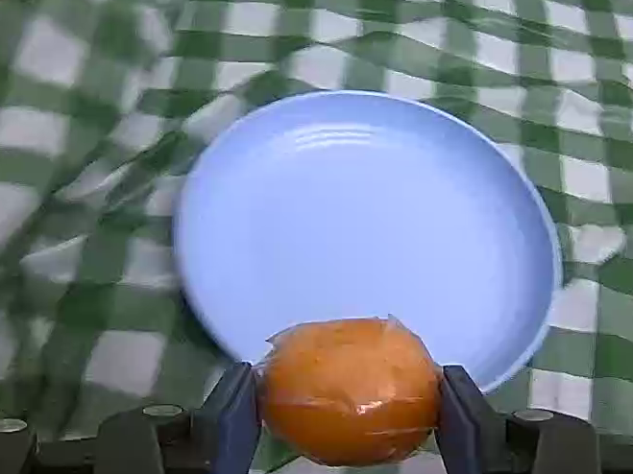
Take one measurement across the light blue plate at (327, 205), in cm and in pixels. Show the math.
True span ≈ 19.9 cm
Opposite edges: (177, 210), (559, 257)
Apparent span = √((559 - 177)² + (257 - 210)²) = 385 px
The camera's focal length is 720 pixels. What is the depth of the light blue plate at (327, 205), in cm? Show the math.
Distance from the camera = focal length · true span / apparent span = 720 · 19.9 / 385 = 37.2 cm
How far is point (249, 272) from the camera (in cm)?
35.6
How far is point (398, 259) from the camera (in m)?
0.38
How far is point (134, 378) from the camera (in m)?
0.31
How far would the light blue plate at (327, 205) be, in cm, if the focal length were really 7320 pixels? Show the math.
Distance from the camera = focal length · true span / apparent span = 7320 · 19.9 / 385 = 378.4 cm
